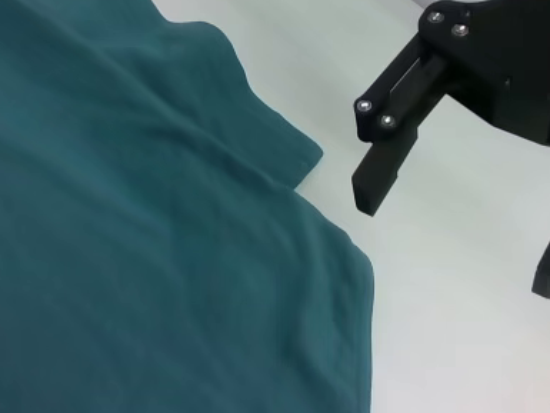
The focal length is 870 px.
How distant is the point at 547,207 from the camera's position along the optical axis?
0.617 m

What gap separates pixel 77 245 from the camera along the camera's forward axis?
34.4 cm

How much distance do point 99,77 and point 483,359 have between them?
0.781 ft

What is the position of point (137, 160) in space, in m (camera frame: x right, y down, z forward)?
(-0.063, -0.021, 0.395)

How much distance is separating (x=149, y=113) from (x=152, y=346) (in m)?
0.128

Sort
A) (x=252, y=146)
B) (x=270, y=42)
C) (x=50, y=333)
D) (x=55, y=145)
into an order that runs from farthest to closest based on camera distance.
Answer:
1. (x=270, y=42)
2. (x=252, y=146)
3. (x=55, y=145)
4. (x=50, y=333)

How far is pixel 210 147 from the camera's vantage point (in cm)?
41.9

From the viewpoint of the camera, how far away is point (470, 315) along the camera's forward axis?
0.470 m

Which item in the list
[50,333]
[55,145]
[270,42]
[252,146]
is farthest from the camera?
[270,42]

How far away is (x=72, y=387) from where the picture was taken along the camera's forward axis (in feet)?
0.982

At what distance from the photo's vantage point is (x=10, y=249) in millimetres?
324

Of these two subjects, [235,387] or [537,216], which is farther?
[537,216]

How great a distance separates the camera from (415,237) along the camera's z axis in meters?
0.494

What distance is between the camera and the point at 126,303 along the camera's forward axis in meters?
0.338

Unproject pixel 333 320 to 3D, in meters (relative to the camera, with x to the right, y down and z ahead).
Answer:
(0.027, 0.052, 0.399)

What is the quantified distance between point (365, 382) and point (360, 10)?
38.5cm

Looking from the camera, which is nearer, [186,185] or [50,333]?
[50,333]

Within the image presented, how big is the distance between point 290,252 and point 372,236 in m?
0.074

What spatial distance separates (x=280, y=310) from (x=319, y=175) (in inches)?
4.77

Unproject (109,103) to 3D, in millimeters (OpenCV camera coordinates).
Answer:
(-78, -49, 408)

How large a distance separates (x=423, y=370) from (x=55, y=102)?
0.694 ft

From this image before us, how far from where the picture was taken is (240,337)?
0.360 meters

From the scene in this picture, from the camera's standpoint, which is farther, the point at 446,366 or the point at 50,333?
the point at 446,366
